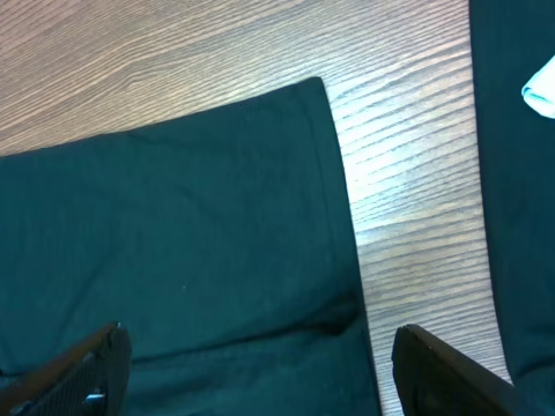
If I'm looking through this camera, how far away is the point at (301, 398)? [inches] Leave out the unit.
13.0
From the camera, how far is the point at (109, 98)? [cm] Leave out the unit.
37.3
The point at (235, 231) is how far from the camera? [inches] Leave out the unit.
13.5
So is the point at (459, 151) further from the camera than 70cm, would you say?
No
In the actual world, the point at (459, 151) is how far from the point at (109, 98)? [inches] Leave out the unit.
13.1
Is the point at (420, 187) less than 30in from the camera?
Yes
